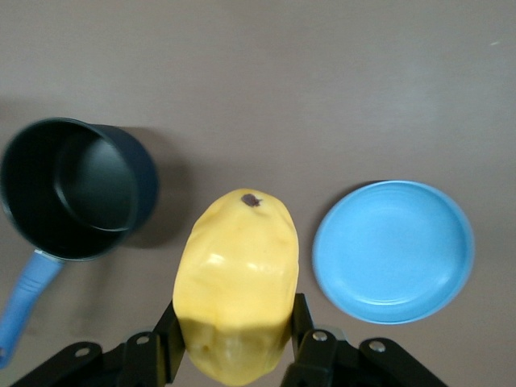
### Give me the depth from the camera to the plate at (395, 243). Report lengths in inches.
16.5 inches.

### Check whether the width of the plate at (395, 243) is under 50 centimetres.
Yes.

